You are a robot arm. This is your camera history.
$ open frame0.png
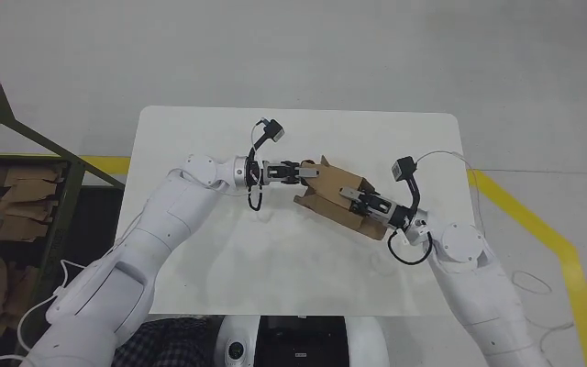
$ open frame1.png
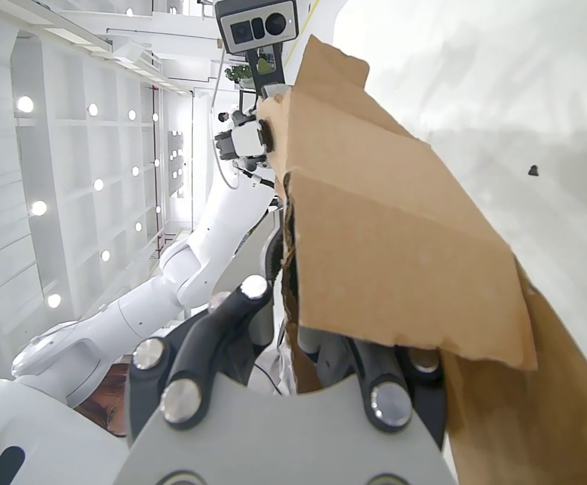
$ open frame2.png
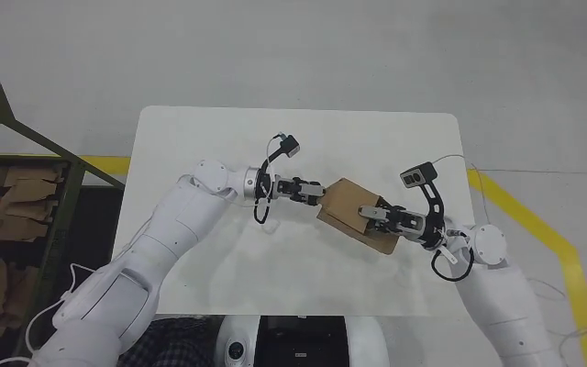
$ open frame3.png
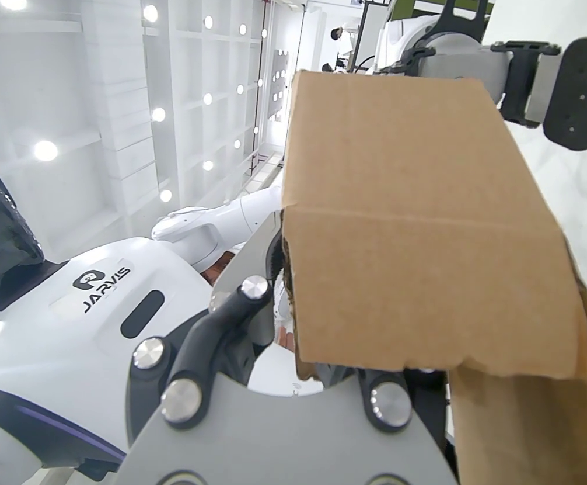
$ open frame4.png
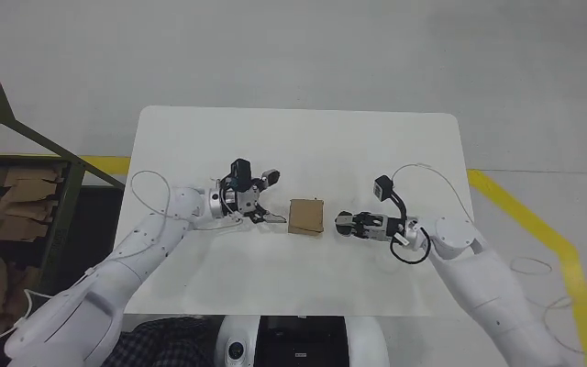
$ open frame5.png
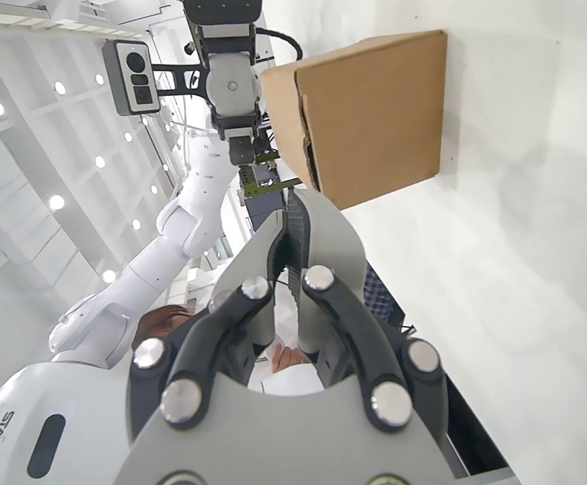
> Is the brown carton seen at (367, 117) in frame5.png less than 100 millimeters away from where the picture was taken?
No.
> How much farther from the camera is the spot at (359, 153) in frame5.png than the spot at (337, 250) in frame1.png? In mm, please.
70 millimeters.
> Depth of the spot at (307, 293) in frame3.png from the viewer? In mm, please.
63 millimeters.
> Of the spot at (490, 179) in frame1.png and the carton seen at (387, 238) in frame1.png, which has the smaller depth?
The carton seen at (387, 238) in frame1.png.
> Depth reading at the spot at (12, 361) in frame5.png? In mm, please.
3404 millimeters.
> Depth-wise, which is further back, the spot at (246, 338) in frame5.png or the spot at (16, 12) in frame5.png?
The spot at (16, 12) in frame5.png.
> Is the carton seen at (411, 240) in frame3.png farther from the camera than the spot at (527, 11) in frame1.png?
No.
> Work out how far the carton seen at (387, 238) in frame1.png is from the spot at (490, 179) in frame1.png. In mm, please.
191 millimeters.
